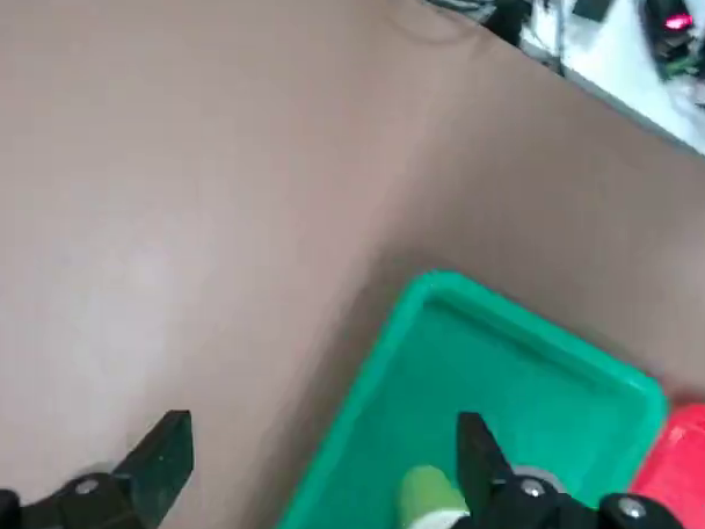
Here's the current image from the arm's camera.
Compared with the surface at (474, 78), is the surface at (140, 459) closer to the camera? Answer yes or no.
=> yes
depth of the surface at (80, 499)
No need to be exact.
=> 9 centimetres
Checking: how far is the surface at (241, 169) from my camera right now? No need to be exact.
=> 38 centimetres
How far back from the lens is the surface at (213, 38)? No need to be exact.
=> 38 centimetres
From this vantage point, how far off is the surface at (622, 131)? No need to be exact.
=> 40 centimetres
What is the true 3D distance from the surface at (115, 82) to the surface at (140, 459)? No need to be exact.
=> 36 centimetres
